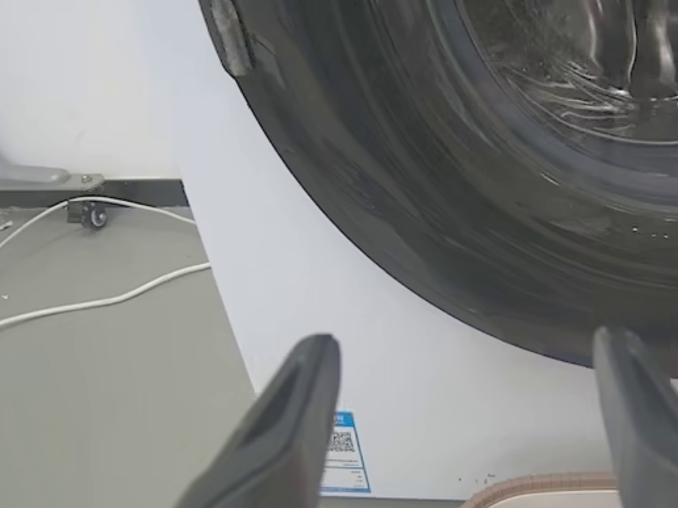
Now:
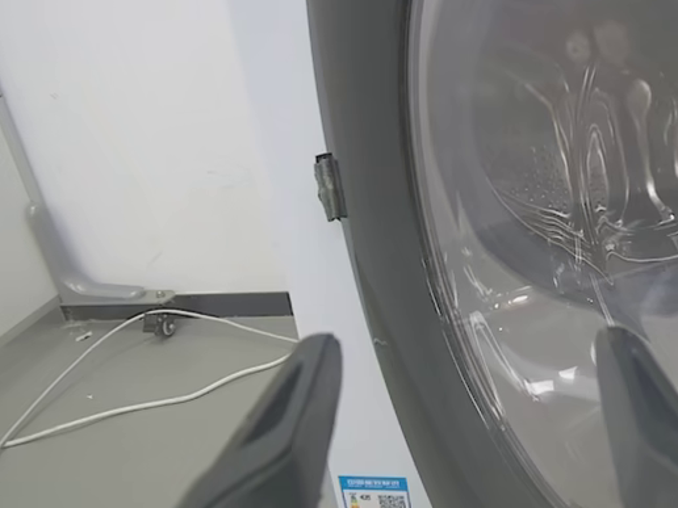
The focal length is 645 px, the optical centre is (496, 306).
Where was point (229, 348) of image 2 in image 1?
[167, 243]
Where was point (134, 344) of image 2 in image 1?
[59, 236]
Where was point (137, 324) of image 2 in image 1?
[60, 213]
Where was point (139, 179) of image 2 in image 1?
[50, 38]
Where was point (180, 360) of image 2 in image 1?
[111, 255]
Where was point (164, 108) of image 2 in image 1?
out of view
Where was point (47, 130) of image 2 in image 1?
out of view
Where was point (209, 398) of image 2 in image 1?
[141, 301]
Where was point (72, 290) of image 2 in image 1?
out of view
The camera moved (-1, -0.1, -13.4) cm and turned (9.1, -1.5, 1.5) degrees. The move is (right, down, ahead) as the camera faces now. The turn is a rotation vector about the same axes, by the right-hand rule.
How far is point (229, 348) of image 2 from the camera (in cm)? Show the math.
Match in image 1: (167, 243)
Lens distortion: small
With the camera's turn undone = (167, 243) rotated by (-9.1, 1.5, -1.5) degrees = (188, 354)
Disparity in x = 188 − 229 = -41 px
Pixels from centre = 188 − 496 = -308 px
Depth = (focal length × move right − pixels from centre × move ahead) / disparity = (645 × (-1) − (-308) × (-13.4)) / (-41) = (-645 − 4127.2) / (-41) = -4772.2 / (-41) = 116.4 cm
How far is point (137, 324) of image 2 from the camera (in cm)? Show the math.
Match in image 1: (60, 213)
Lens distortion: small
With the camera's turn undone = (60, 213) rotated by (-9.1, 1.5, -1.5) degrees = (87, 328)
Disparity in x = 87 − 137 = -50 px
Pixels from centre = 87 − 496 = -409 px
Depth = (focal length × move right − pixels from centre × move ahead) / disparity = (645 × (-1) − (-409) × (-13.4)) / (-50) = (-645 − 5480.6) / (-50) = -6125.6 / (-50) = 122.5 cm
